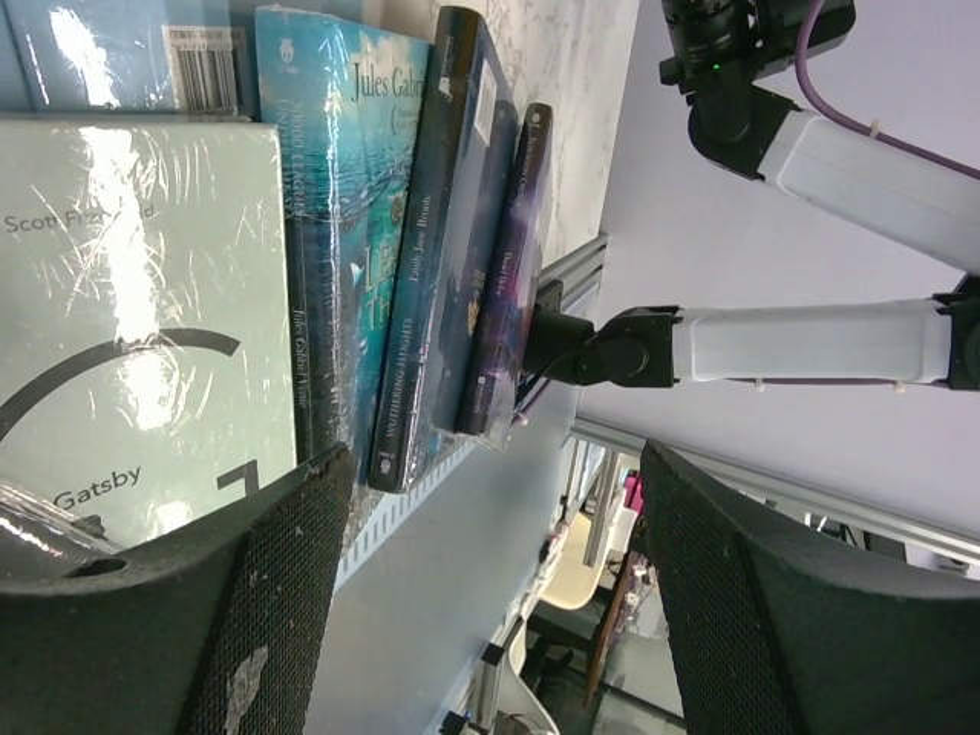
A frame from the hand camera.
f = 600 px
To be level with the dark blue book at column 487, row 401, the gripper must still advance 12.9 centimeters.
